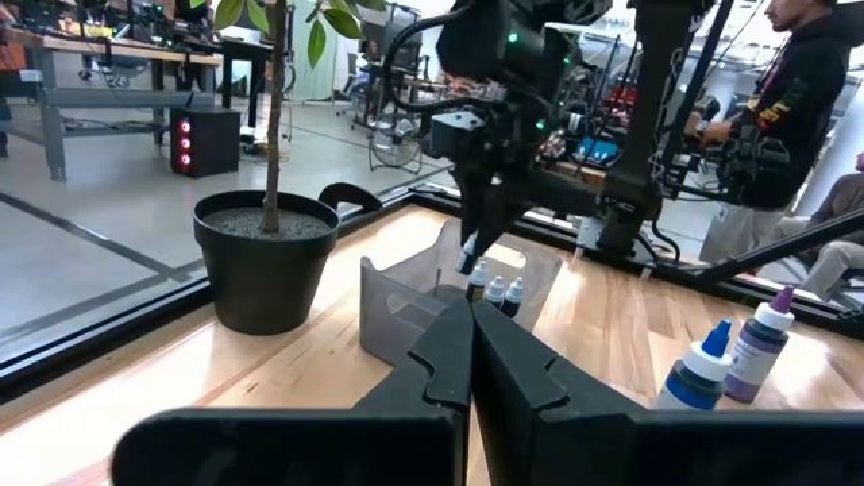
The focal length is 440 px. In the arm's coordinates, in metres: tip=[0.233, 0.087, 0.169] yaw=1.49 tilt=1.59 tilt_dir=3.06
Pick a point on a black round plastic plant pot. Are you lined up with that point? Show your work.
Black round plastic plant pot: pixel (262, 270)
Spot straight below the gripper: below the picture
Offset right in the picture ≈ -0.130 m
Offset up in the picture ≈ 0.220 m
Picture right, in the arm's axes = (cos(yaw), sin(yaw)) = (cos(1.49), sin(1.49)) = (0.081, 0.997)
Picture up, in the arm's axes = (-sin(yaw), cos(yaw)) = (-0.997, 0.081)
Move = offset right · picture right + offset up · picture up = -0.130 · (0.081, 0.997) + 0.220 · (-0.997, 0.081) = (-0.230, -0.112) m
Goal = tip + move = (0.233, 0.087) + (-0.230, -0.112) = (0.003, -0.025) m
Length of the move = √((-0.230)² + (-0.112)²) = 0.256 m
Lined up (within 0.02 m)? 0.256 ≥ 0.02, so no
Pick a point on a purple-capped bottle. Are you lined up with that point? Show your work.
Purple-capped bottle: pixel (763, 336)
Spot straight below the gripper: below the picture
Offset right in the picture ≈ 0.321 m
Offset up in the picture ≈ 0.260 m
Picture right, in the arm's axes = (cos(yaw), sin(yaw)) = (cos(1.49), sin(1.49)) = (0.081, 0.997)
Picture up, in the arm's axes = (-sin(yaw), cos(yaw)) = (-0.997, 0.081)
Move = offset right · picture right + offset up · picture up = 0.321 · (0.081, 0.997) + 0.260 · (-0.997, 0.081) = (-0.233, 0.341) m
Goal = tip + move = (0.233, 0.087) + (-0.233, 0.341) = (0.000, 0.428) m
Length of the move = √((-0.233)² + 0.341²) = 0.413 m
Lined up (within 0.02 m)? 0.413 ≥ 0.02, so no
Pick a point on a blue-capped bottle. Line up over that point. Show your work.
Blue-capped bottle: pixel (691, 392)
Spot straight below the gripper: below the picture
Offset right in the picture ≈ 0.194 m
Offset up in the picture ≈ 0.159 m
Picture right, in the arm's axes = (cos(yaw), sin(yaw)) = (cos(1.49), sin(1.49)) = (0.081, 0.997)
Picture up, in the arm's axes = (-sin(yaw), cos(yaw)) = (-0.997, 0.081)
Move = offset right · picture right + offset up · picture up = 0.194 · (0.081, 0.997) + 0.159 · (-0.997, 0.081) = (-0.143, 0.206) m
Goal = tip + move = (0.233, 0.087) + (-0.143, 0.206) = (0.090, 0.293) m
Length of the move = √((-0.143)² + 0.206²) = 0.251 m
Lined up before the move (within 0.02 m)? 0.251 ≥ 0.02, so no
